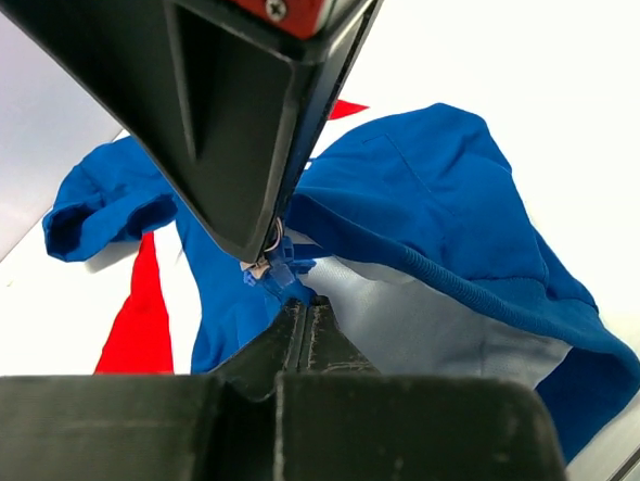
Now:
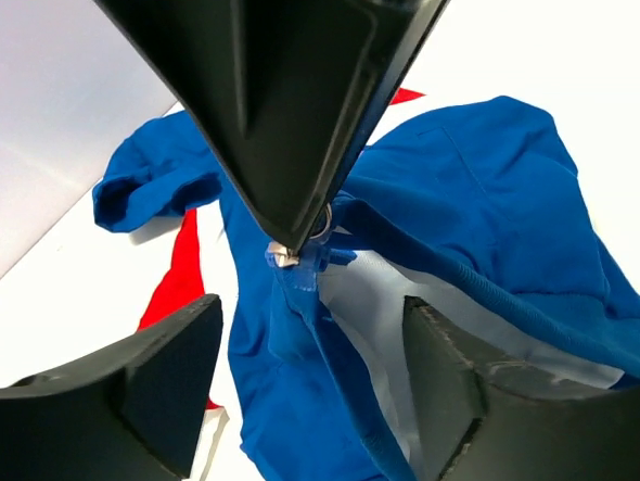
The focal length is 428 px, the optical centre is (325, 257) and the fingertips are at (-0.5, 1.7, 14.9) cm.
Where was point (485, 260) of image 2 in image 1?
[435, 253]
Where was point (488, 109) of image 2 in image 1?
[426, 115]
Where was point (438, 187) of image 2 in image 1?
[386, 190]
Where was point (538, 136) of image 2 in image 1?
[474, 138]
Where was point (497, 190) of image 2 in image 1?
[441, 189]
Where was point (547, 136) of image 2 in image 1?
[481, 137]
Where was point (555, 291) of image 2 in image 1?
[501, 276]
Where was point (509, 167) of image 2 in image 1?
[450, 168]
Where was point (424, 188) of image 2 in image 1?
[373, 192]
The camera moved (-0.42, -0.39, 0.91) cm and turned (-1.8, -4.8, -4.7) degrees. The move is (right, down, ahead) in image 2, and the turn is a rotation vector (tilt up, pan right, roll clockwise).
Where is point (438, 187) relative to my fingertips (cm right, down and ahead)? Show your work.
Match in image 1: (386, 190)
Lens distortion: small
Corrected for the turn = (386, 190) rotated by (1.8, 4.8, 4.7) degrees = (430, 182)
Parallax in x = 430 - 438 = -8 px, too small to triangulate
Depth ≈ 28.3 cm
Right of the camera = (x - centre x) * depth / focal length = (438 - 325) * 28.3 / 428 = 7.5 cm
Down from the camera = (y - centre y) * depth / focal length = (187 - 257) * 28.3 / 428 = -4.6 cm
From the fingertips = (right, down, depth) - fingertips = (7.5, -4.6, 28.3) - (-0.5, 1.7, 14.9) = (8.0, -6.3, 13.4) cm
Between the fingers? no
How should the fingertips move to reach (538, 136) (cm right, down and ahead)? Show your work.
Match in image 1: (474, 138)
Lens distortion: small, but there's too little parallax to triangulate reliably
Depth ≈ 27.9 cm
Right of the camera ≈ 14.0 cm
Down from the camera ≈ -8.0 cm
From the fingertips = (right, down, depth) - fingertips = (14.0, -8.0, 27.9) - (-0.5, 1.7, 14.9) = (14.5, -9.7, 13.0) cm
Between the fingers? no
